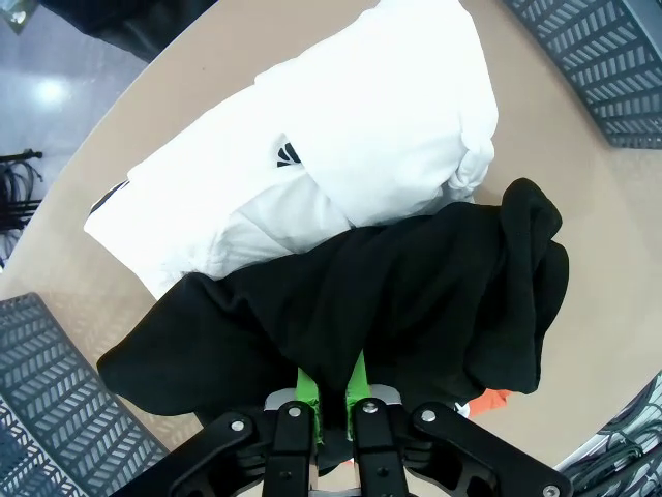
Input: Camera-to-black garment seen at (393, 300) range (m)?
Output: about 0.132 metres
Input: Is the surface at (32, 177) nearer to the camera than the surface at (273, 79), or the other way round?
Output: the surface at (273, 79)
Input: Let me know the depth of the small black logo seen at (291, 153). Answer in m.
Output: about 0.133 metres
